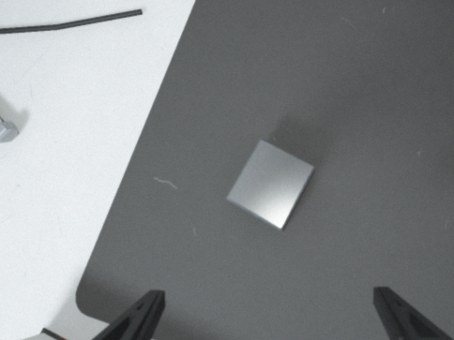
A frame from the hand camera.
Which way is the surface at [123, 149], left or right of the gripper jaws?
left
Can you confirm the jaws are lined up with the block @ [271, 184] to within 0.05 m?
Yep.
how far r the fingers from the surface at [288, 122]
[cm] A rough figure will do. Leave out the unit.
11
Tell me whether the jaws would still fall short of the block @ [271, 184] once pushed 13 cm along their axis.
Nope.
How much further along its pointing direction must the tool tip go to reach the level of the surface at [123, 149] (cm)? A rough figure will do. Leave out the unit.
10
